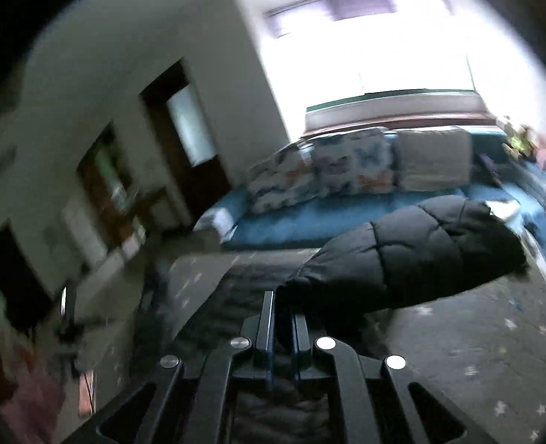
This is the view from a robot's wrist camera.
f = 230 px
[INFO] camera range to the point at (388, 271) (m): 0.1
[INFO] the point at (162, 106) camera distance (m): 2.0
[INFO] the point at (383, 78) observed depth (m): 1.5
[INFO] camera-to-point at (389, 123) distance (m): 1.4
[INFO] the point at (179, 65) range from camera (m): 1.5
